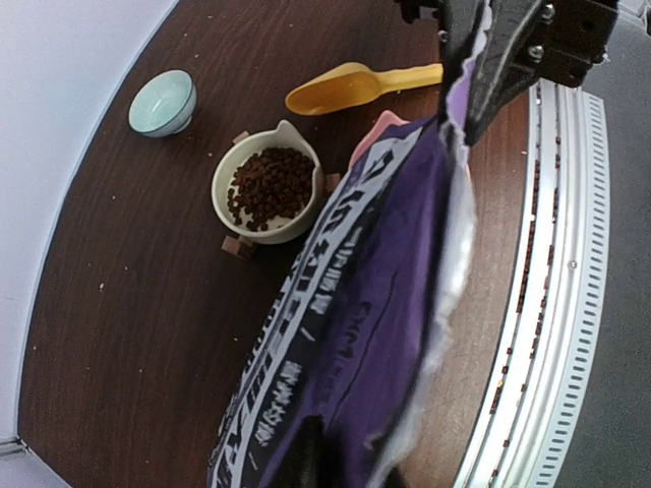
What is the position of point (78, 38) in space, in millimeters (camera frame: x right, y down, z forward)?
(-456, -386, 406)

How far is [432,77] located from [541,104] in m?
0.165

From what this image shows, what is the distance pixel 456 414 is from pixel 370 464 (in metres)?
0.320

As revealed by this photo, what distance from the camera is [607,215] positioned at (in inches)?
13.53

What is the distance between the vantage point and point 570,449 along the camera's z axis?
0.292 metres

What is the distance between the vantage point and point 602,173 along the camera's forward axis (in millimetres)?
356

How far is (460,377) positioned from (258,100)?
446 millimetres

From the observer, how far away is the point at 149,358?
390 millimetres

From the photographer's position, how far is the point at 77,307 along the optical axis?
424 millimetres

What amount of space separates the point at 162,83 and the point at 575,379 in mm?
683

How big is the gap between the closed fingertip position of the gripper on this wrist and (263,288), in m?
0.307

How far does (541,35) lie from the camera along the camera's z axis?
9.8 cm

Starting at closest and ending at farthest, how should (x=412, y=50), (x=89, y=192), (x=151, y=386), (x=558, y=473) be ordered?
(x=558, y=473)
(x=151, y=386)
(x=412, y=50)
(x=89, y=192)

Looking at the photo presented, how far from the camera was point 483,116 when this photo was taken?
0.087 metres

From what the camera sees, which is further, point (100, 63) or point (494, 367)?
point (100, 63)

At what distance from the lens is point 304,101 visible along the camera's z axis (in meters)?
0.394

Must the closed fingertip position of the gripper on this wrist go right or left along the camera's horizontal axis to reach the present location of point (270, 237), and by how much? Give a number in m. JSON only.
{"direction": "left", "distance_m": 0.068}

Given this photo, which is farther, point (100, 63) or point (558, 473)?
point (100, 63)

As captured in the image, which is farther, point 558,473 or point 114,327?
point 114,327

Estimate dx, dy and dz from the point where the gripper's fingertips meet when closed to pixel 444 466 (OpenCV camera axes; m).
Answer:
(0.120, 0.181, 0.224)

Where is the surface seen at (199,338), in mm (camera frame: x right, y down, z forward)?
(-164, 101, 386)

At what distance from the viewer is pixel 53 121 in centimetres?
42.5

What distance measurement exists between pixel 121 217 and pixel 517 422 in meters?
0.591

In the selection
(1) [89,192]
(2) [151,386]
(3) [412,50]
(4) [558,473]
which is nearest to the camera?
(4) [558,473]

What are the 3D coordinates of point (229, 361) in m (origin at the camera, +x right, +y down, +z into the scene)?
(-0.123, 0.125, 0.375)

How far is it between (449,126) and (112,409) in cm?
52.1

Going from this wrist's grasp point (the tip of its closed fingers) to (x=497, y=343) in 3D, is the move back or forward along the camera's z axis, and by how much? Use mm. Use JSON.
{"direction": "forward", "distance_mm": 246}
